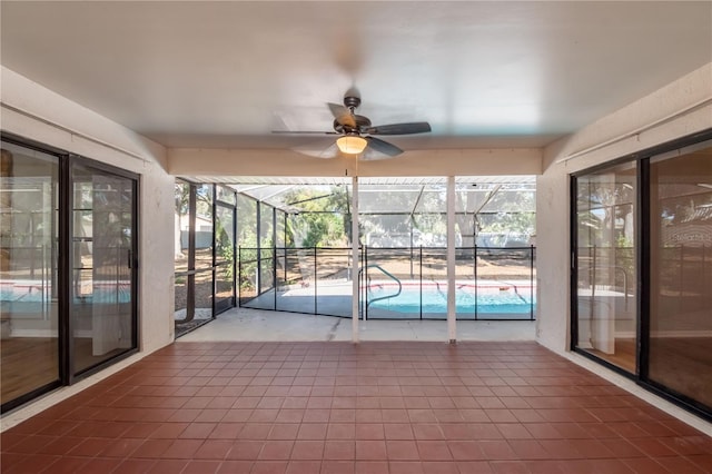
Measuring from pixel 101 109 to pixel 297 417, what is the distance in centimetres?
322

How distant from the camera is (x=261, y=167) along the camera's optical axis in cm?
423

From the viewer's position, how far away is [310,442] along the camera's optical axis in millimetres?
2145

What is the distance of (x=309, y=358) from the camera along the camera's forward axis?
3652 millimetres

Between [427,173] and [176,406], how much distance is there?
3.65 metres

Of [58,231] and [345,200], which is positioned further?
[345,200]

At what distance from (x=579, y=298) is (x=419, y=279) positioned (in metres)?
2.94

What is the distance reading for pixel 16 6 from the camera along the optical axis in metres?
1.63

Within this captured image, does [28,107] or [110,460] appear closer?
[110,460]

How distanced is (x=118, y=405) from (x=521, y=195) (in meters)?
7.14

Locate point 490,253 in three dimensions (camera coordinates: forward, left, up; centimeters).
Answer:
(636, -264, -32)

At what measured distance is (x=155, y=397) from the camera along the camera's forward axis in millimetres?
2760

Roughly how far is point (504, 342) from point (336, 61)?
391 centimetres

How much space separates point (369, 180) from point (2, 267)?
13.8ft

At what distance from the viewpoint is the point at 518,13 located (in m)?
1.69

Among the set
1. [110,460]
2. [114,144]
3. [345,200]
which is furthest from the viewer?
[345,200]

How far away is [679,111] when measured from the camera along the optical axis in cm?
237

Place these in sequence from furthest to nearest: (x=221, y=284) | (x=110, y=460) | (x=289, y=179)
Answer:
1. (x=221, y=284)
2. (x=289, y=179)
3. (x=110, y=460)

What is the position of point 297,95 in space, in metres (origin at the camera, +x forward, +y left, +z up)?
(2.64, 0.48, 1.16)

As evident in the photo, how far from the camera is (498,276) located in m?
6.91

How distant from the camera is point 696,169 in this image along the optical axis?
2.41 meters

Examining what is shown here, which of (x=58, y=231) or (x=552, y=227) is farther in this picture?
(x=552, y=227)

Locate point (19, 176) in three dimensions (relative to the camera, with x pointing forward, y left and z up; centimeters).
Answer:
(251, 261, 47)
